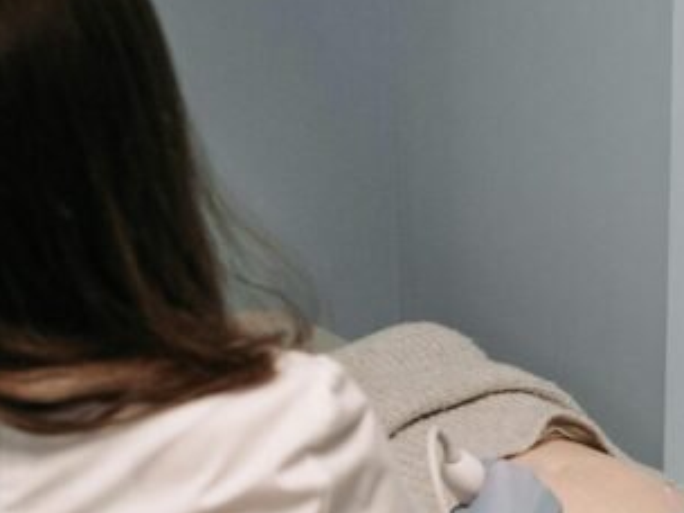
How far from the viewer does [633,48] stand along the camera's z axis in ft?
6.79

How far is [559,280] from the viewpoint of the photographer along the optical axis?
89.3 inches

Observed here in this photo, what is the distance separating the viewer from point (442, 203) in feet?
7.95

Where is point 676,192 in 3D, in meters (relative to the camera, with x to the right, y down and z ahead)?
(0.36, -0.07, 2.03)

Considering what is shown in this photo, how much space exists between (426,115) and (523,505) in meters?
1.06

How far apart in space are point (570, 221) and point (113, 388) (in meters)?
1.37

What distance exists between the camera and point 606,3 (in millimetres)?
2090

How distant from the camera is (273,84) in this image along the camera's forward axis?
234 centimetres

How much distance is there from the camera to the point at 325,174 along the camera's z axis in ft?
7.96

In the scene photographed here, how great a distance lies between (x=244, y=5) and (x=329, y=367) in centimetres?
137

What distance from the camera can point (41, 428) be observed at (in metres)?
0.90

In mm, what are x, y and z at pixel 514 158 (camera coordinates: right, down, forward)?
(206, -118, 2281)

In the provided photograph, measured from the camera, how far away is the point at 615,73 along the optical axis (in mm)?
2102

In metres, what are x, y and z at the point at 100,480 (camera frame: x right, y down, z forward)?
(-0.12, 0.11, 0.90)

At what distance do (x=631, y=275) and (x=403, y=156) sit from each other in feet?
1.40

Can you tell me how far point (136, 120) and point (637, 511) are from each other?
857 millimetres

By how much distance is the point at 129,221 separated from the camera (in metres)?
0.93

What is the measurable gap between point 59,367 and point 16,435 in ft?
0.13
